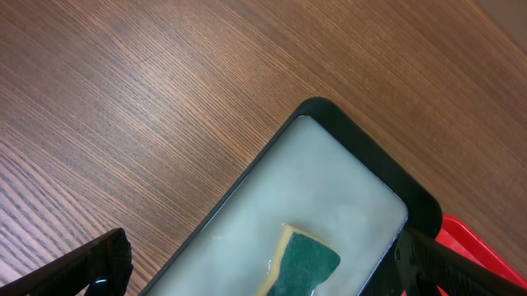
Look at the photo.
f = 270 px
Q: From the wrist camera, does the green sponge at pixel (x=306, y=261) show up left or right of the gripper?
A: Right.
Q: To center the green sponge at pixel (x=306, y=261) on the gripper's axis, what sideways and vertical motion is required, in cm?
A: Right 3.9 centimeters / down 12.5 centimeters.
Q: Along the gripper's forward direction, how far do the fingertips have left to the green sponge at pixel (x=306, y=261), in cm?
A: About 10.0 centimeters.
